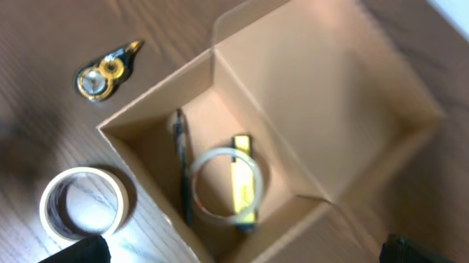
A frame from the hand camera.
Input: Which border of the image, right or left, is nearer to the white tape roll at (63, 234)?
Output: left
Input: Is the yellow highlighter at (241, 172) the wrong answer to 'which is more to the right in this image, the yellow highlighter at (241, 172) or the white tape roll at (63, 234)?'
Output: no
